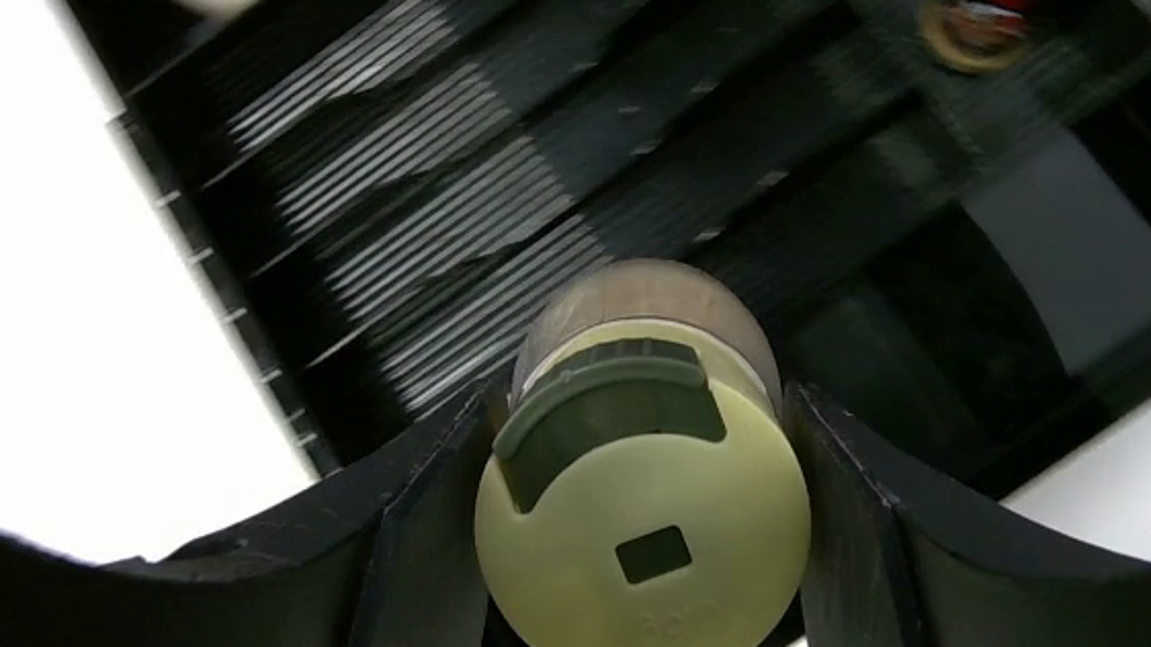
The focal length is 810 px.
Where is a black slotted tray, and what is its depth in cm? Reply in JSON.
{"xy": [406, 109], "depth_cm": 33.5}
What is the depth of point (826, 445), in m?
0.11
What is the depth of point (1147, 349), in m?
0.29
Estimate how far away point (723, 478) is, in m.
0.10
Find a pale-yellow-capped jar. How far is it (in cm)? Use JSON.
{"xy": [642, 564], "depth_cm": 10.7}
